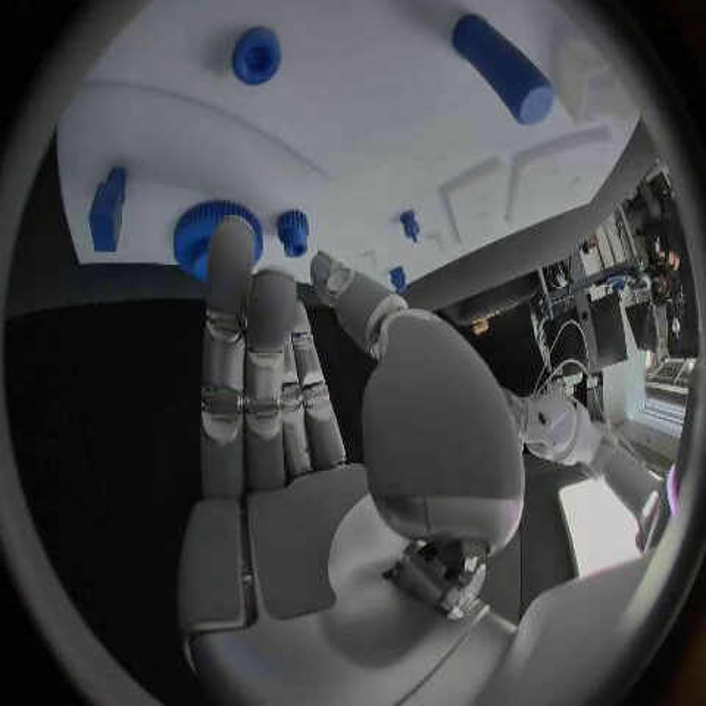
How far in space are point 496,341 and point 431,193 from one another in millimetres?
2840

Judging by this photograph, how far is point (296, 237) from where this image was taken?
0.116 m

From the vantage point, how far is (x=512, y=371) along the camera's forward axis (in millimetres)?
2081

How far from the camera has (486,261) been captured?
308mm

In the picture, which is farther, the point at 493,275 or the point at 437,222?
the point at 493,275

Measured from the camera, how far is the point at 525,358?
1.958m

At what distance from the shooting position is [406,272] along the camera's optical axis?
0.269 metres

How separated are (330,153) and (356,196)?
0.138 ft

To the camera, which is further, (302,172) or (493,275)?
(493,275)

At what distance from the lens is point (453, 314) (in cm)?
117.1

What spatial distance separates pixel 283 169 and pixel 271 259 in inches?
3.14

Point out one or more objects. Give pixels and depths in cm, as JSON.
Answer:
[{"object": "blue gear", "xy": [197, 234], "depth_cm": 8.9}]

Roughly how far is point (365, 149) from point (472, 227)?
5.92 inches

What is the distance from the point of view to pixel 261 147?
0.069 metres

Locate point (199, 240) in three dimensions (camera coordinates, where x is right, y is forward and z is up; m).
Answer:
(-0.090, 0.093, 0.055)

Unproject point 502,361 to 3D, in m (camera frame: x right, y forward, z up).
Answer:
(2.089, 2.195, -0.090)

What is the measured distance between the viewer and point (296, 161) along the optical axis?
0.271 feet

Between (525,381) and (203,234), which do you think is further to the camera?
(525,381)
